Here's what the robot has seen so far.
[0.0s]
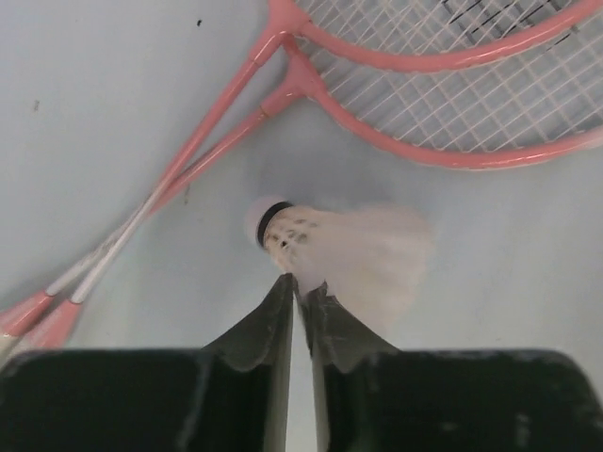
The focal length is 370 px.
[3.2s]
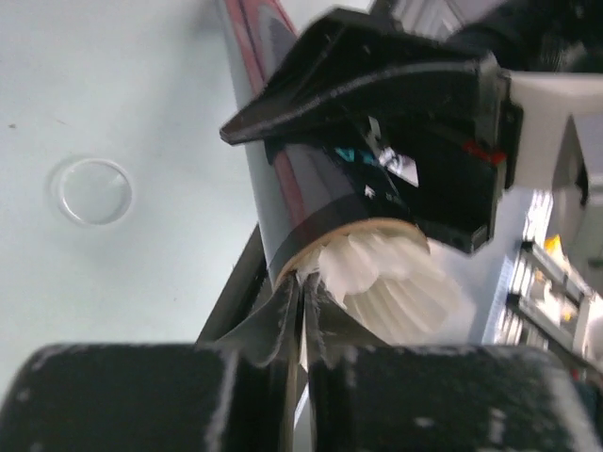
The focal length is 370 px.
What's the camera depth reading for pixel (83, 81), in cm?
35.3
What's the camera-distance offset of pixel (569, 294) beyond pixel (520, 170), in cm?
69.1
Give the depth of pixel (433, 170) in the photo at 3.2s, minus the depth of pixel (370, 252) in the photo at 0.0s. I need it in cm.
6.7
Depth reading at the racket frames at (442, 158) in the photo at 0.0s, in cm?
15.9
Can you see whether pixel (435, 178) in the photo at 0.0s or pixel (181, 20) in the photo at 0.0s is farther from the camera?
pixel (181, 20) in the photo at 0.0s
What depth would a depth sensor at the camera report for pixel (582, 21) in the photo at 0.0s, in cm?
14.0
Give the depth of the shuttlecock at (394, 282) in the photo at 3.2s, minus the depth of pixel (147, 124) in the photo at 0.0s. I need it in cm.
-7.5
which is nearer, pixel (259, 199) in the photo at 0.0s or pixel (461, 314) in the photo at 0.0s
pixel (461, 314) in the photo at 0.0s
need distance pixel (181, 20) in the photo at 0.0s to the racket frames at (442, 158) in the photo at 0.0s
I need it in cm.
16.2
